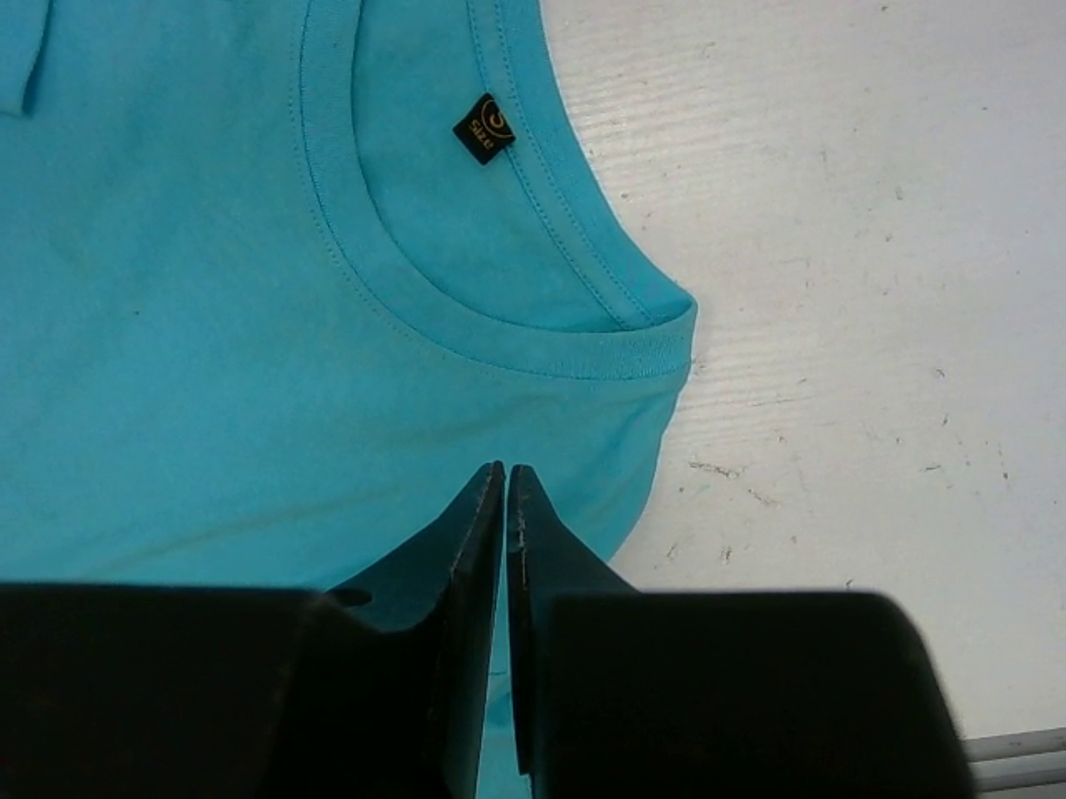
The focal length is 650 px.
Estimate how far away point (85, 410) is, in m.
0.236
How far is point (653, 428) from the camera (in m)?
0.236
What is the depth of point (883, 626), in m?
0.035
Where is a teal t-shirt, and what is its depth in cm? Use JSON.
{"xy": [283, 315], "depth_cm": 22.7}
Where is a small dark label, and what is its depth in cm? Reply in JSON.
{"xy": [483, 129], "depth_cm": 20.7}
